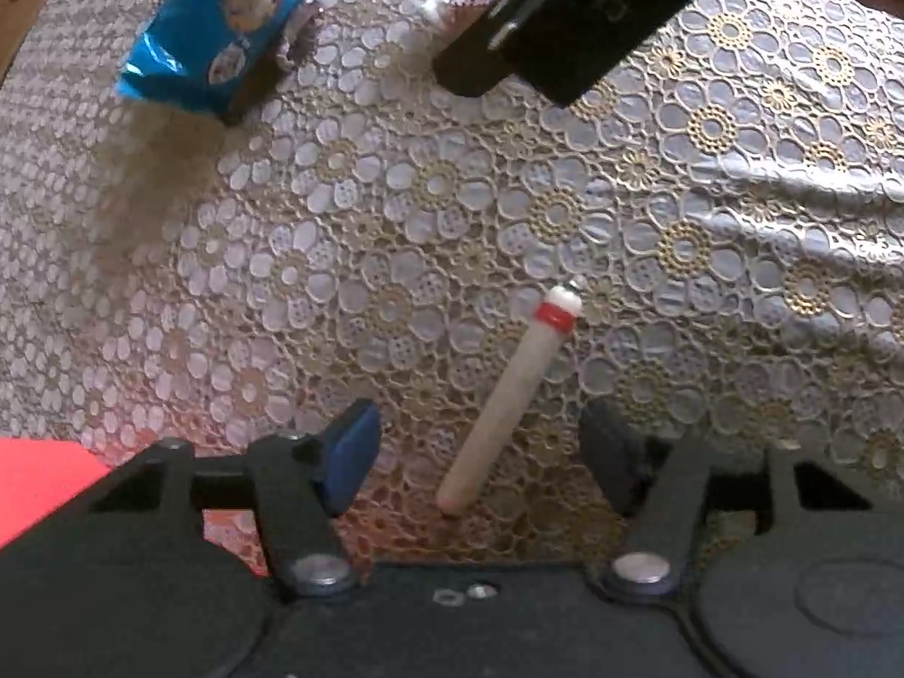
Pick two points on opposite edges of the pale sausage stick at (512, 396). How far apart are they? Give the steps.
Real size ≈ 8.5 cm
Edge pixels: (448, 515), (570, 290)
Size in pixels = √((570 - 448)² + (515 - 290)²) = 256 px
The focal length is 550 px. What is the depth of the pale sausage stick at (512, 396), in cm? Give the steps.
Depth = focal length × real size / size in pixels = 550 × 8.5 / 256 = 18.3 cm
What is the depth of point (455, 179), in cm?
19.8
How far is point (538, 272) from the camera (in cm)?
18.4
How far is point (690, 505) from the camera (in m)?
0.08
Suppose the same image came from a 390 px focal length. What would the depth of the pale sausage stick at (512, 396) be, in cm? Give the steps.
Depth = focal length × real size / size in pixels = 390 × 8.5 / 256 = 12.9 cm
